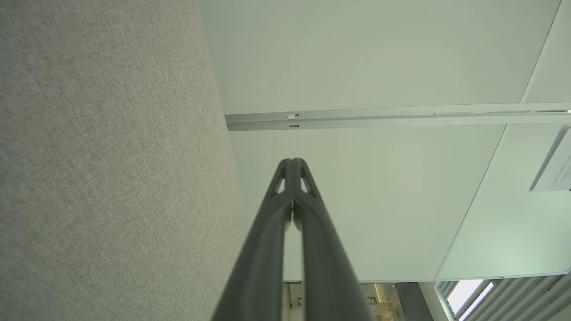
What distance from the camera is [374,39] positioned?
2.000 ft

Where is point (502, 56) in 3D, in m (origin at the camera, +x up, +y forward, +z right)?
(0.275, 0.615, 0.638)

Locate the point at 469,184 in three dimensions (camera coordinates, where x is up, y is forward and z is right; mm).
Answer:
(-141, 863, 740)

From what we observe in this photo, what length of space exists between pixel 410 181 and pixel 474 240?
555 mm

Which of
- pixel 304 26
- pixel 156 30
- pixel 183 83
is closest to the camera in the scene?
pixel 156 30

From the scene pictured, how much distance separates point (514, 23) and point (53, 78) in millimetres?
944

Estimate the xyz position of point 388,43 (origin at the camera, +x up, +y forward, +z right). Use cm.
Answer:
(30.3, 61.3, 28.7)

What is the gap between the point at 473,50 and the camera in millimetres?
613

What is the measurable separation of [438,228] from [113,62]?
4.158ft

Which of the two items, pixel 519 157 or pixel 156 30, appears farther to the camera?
pixel 519 157

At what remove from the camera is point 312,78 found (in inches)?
26.49

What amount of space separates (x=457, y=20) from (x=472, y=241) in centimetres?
102.8

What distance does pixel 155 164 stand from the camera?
207 millimetres

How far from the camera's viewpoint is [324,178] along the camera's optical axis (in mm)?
875

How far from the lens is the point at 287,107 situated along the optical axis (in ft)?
2.377

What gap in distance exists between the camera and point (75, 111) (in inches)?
5.23

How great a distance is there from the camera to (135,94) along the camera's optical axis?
0.603 ft

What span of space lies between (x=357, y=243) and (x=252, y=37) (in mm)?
1000

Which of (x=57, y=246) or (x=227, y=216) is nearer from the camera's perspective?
(x=57, y=246)

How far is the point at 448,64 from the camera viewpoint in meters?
0.635

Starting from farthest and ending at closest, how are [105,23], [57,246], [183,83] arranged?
[183,83] > [105,23] > [57,246]

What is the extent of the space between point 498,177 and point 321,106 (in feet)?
2.581

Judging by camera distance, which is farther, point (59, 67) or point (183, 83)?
point (183, 83)
